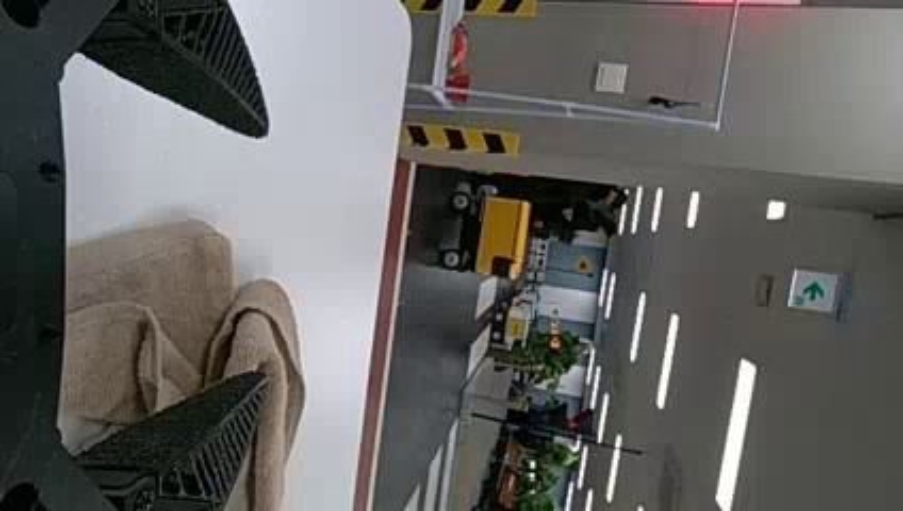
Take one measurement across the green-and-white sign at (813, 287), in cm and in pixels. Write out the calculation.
True size ~ 21.2 cm
Opposite edges: (811, 309), (816, 273)
Size in the image = sqrt((816 - 811)**2 + (309 - 273)**2) = 36 px
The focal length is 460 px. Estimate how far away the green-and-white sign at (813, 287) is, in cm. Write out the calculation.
Distance = focal length * true size / size in the image = 460 * 21.2 / 36 = 270.9 cm
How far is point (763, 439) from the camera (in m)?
3.271
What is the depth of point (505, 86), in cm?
213.5
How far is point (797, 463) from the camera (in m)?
2.829
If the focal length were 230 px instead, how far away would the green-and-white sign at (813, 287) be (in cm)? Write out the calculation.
Distance = focal length * true size / size in the image = 230 * 21.2 / 36 = 135.4 cm
